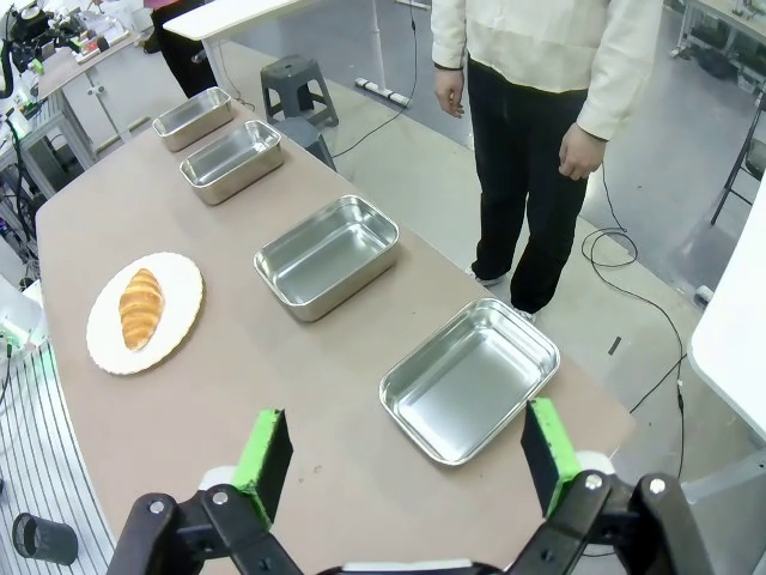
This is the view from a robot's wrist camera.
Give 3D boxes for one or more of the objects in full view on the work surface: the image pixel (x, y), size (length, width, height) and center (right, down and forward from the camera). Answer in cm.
rectangular metal tray: [455, 393]; [18.0, 12.5, 4.7]; [9.9, 10.6, 47.6] cm
rectangular metal tray: [328, 258]; [18.7, 14.0, 5.2]; [-7.0, -4.2, 60.0] cm

